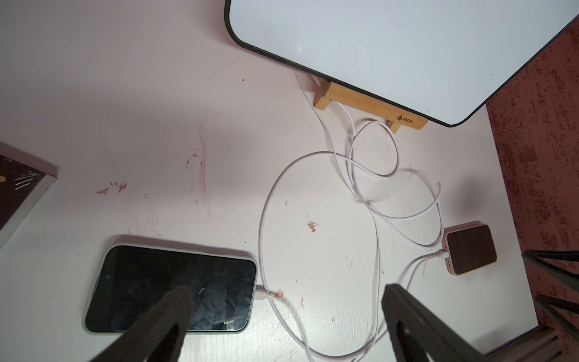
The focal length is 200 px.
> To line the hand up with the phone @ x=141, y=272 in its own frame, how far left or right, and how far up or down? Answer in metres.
Move the gripper 0.141 metres left and 0.076 metres down.
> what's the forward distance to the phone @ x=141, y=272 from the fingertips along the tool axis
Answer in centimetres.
Approx. 7.5 centimetres.
